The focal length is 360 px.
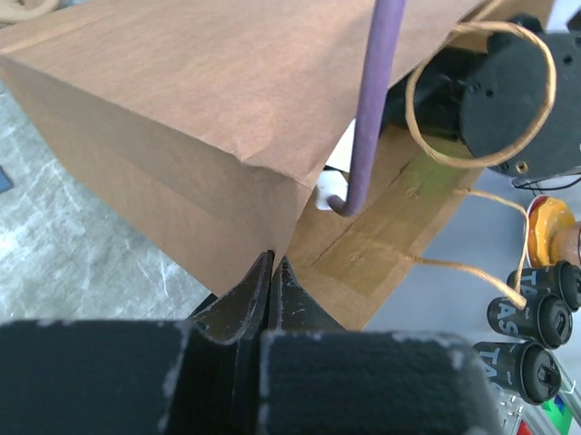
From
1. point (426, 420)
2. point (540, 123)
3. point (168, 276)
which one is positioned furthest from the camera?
point (168, 276)

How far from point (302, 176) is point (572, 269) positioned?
2.346 ft

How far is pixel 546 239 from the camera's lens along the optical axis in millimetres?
712

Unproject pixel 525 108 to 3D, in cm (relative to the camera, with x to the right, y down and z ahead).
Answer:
(9.4, -4.4, 14.0)

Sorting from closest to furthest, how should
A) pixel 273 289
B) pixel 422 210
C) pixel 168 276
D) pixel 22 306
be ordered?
pixel 273 289
pixel 422 210
pixel 22 306
pixel 168 276

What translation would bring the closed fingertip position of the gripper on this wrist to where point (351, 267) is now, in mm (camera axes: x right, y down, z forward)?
(43, 11, 62)

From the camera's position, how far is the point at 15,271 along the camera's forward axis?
1.004ft

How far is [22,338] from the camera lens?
0.033 m

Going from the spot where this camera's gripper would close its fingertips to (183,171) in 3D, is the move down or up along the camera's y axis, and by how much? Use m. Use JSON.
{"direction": "up", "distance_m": 0.036}

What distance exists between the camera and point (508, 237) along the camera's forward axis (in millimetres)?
710

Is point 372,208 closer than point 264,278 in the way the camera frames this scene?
No

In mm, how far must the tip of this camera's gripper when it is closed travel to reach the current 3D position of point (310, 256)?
73

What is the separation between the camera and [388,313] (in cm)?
52.1

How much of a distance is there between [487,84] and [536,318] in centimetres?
55.4

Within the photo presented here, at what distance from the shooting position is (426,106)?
0.211 metres

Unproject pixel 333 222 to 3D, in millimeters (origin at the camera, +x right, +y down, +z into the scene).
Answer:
(29, 2, 235)

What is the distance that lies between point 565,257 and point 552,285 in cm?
11.8

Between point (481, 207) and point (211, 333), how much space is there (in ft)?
2.350

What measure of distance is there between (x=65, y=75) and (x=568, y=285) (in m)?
0.746

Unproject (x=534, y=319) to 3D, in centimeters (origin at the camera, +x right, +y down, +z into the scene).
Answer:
(38.8, 15.8, 55.7)

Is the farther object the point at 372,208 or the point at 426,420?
the point at 372,208

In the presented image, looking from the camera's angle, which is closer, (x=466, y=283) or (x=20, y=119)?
(x=20, y=119)

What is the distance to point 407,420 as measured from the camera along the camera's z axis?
0.029m

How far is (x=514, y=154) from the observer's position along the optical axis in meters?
0.141

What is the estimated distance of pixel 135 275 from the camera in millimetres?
355

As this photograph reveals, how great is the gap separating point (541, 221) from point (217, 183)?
79.6cm

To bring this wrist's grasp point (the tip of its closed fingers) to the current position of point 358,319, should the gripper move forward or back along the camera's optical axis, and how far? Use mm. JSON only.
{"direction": "forward", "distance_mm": 41}
